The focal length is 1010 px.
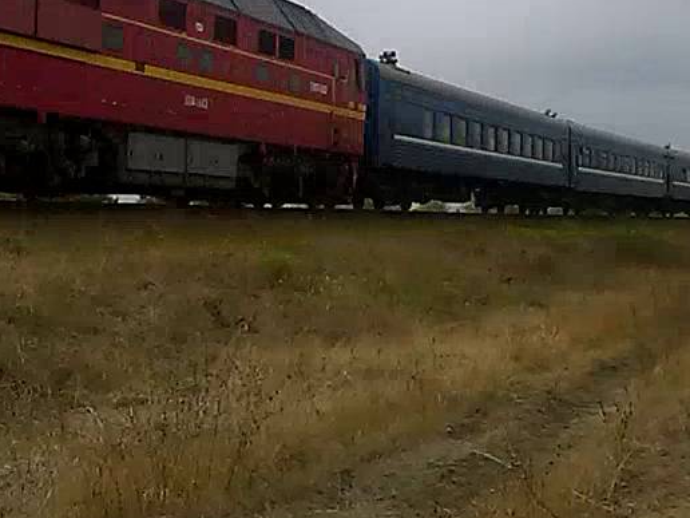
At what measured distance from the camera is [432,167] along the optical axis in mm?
27356

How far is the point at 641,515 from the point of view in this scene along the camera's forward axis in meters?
6.39

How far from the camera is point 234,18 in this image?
60.3 ft

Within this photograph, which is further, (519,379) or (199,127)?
(199,127)

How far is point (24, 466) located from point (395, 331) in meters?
6.71

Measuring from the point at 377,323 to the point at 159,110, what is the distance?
18.5 ft

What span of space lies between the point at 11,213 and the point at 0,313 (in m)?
4.27

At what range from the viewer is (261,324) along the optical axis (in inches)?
439

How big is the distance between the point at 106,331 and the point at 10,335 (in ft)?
3.80

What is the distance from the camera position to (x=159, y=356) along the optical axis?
932 centimetres

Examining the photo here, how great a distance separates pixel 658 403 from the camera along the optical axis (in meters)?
9.44

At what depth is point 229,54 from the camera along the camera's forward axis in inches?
710

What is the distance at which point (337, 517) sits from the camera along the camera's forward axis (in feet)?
19.9

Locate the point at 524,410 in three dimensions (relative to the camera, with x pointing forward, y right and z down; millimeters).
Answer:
(8926, 1533, 1283)

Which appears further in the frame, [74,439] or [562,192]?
[562,192]

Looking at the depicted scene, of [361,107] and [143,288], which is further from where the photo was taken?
[361,107]

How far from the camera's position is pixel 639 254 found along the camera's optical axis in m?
25.8

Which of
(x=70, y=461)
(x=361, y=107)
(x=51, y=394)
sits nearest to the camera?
(x=70, y=461)

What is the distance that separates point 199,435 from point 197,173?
1097 cm

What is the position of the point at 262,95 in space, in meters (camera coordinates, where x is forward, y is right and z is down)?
(19.19, -1.58, -3.13)

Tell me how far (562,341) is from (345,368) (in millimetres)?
3503

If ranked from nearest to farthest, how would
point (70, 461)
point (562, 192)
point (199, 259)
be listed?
point (70, 461) < point (199, 259) < point (562, 192)

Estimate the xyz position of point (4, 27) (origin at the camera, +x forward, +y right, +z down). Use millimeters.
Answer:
(12552, -4343, -2946)
